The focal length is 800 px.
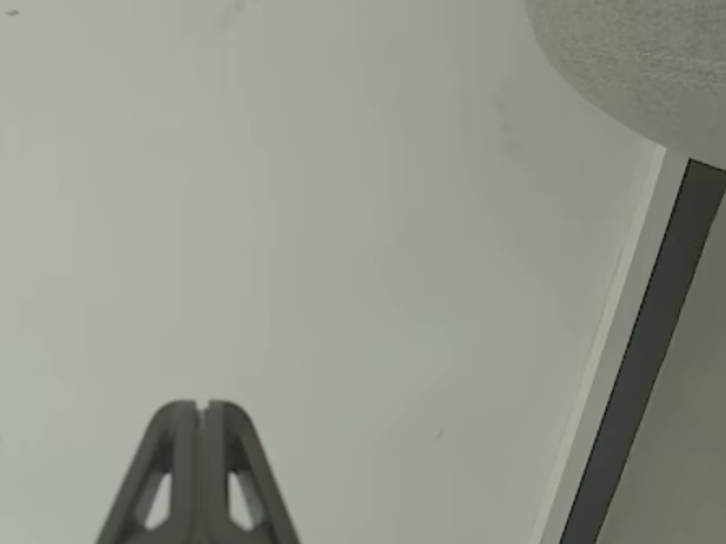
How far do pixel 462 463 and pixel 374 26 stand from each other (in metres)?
0.408

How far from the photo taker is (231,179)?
2.100 ft

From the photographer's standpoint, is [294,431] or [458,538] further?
[458,538]

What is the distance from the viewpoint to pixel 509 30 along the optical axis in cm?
65.9

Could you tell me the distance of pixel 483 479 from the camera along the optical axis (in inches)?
31.29

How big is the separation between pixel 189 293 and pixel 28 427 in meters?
0.196

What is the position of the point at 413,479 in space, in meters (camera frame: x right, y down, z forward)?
(0.045, 0.202, 0.776)

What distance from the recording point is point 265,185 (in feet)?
2.129

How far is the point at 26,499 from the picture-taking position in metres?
0.685

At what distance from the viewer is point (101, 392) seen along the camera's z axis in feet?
2.195

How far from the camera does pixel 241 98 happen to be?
62.3 cm

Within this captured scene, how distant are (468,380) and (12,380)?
1.360 ft

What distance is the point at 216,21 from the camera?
1.973 ft

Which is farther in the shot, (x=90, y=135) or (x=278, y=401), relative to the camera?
(x=278, y=401)

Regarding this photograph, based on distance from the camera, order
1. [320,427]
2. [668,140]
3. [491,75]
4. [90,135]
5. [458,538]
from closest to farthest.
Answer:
[668,140], [90,135], [491,75], [320,427], [458,538]

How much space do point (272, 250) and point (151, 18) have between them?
20.2 centimetres

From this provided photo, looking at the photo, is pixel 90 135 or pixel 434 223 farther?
pixel 434 223

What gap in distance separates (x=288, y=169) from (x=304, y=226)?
49mm

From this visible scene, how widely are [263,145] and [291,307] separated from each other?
140mm

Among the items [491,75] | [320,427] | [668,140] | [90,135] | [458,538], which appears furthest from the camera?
[458,538]

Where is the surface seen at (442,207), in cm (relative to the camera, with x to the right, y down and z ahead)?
(6.0, -5.3, 69.2)

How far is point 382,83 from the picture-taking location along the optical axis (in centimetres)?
64.7

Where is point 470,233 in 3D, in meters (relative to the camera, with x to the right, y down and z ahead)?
(0.084, -0.032, 0.706)
